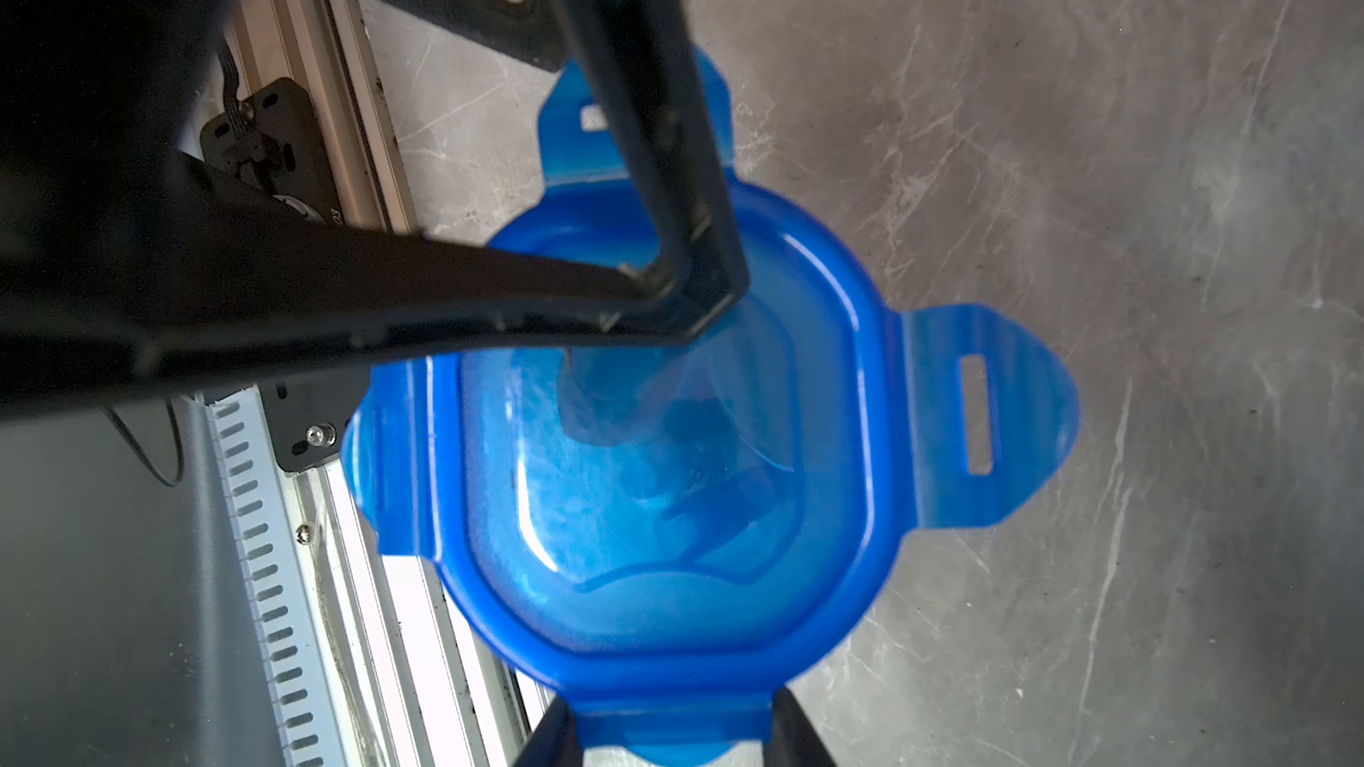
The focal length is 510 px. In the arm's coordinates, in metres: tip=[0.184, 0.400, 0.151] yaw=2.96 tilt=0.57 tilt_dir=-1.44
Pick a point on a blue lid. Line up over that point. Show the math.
Blue lid: at (661, 509)
Spot straight below the gripper: (676, 714)
Error right in the picture ≈ 0.000 m
Error up in the picture ≈ 0.037 m
Picture right, in the arm's axes = (cos(yaw), sin(yaw)) = (cos(2.96), sin(2.96)) = (-0.984, 0.181)
Picture up, in the arm's axes = (-sin(yaw), cos(yaw)) = (-0.181, -0.984)
Move = error right × picture right + error up × picture up = 0.000 × (-0.984, 0.181) + 0.037 × (-0.181, -0.984) = (-0.007, -0.036) m
New position = tip + move = (0.184, 0.400) + (-0.007, -0.036) = (0.177, 0.364) m
Length of the move = √((-0.007)² + (-0.036)²) = 0.037 m
Already lined up (within 0.02 m)? 0.037 ≥ 0.02, so no
